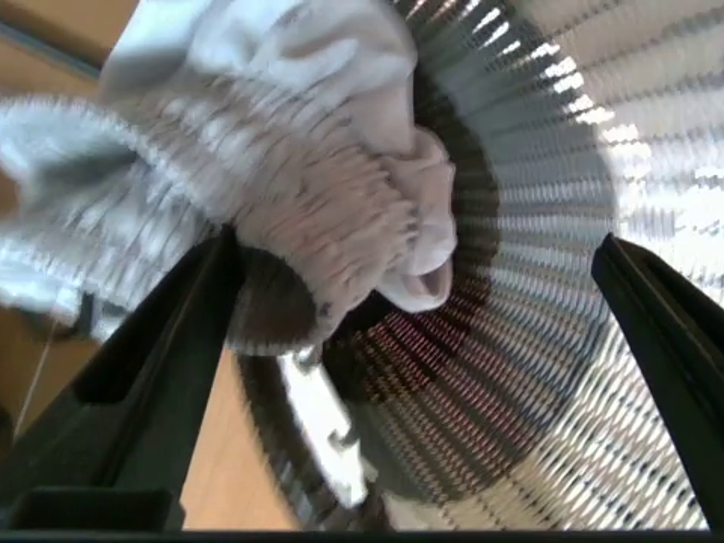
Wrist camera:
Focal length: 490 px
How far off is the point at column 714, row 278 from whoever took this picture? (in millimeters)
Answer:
~348 mm.
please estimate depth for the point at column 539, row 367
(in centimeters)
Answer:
~49.6 cm.
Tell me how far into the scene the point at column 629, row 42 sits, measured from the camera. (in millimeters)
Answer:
~347 mm.
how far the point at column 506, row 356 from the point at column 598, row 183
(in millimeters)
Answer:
~210 mm.
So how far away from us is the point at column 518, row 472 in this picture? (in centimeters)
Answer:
~46.1 cm.
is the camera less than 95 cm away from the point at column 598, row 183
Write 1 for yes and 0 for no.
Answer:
1
